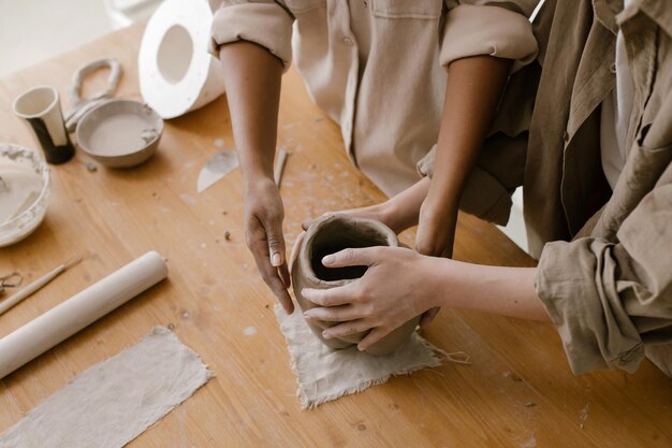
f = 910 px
the ceramic bowl at [120, 133] vs the unfired clay pot at [340, 276] farther: The ceramic bowl
real distance the ceramic bowl at [120, 133] to the unfired clay pot at [340, 276]: 52 centimetres
distance from the frayed linen cloth square at [348, 362] to point [413, 39]: 43 centimetres
distance from point [661, 379] to point [435, 283]: 32 centimetres
viewer distance to point [661, 379]: 112 centimetres
the frayed linen cloth square at [348, 362] depth estimate: 116 centimetres
